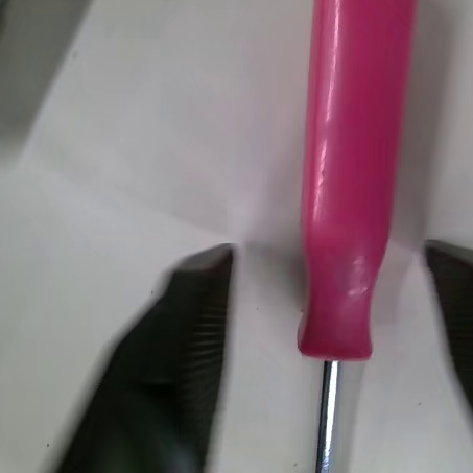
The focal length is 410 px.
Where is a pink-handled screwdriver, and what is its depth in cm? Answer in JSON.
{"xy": [363, 8], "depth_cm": 7.9}
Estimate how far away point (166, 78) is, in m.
0.09
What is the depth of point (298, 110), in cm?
9.0
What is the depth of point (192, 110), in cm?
9.4
